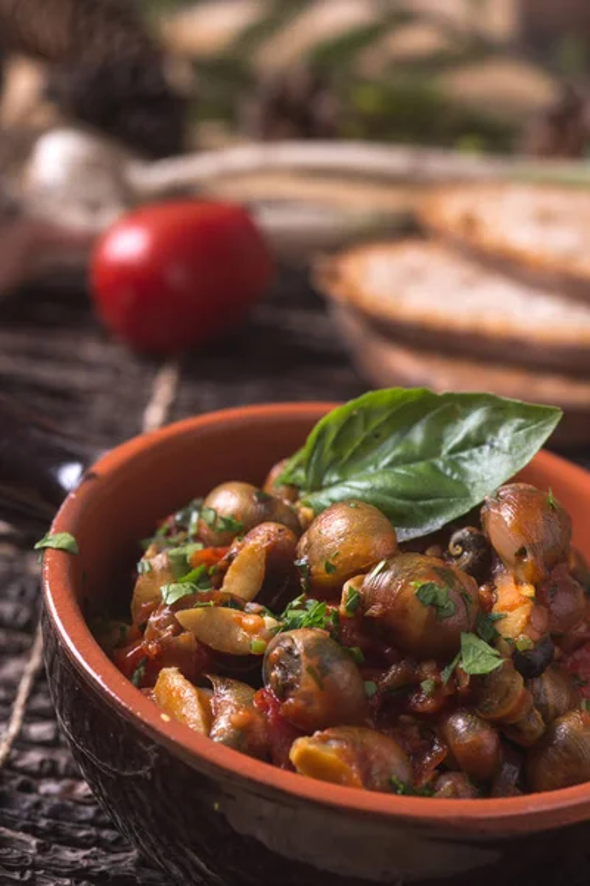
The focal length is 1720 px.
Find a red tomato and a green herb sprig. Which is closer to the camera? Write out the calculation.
Red tomato: pixel (179, 273), depth ≈ 58.6 cm
Green herb sprig: pixel (419, 454), depth ≈ 36.1 cm
Compare the depths: 36.1 < 58.6
Closer to the camera: green herb sprig
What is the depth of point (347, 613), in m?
0.32
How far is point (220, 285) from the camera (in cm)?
59.3
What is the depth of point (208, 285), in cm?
59.1
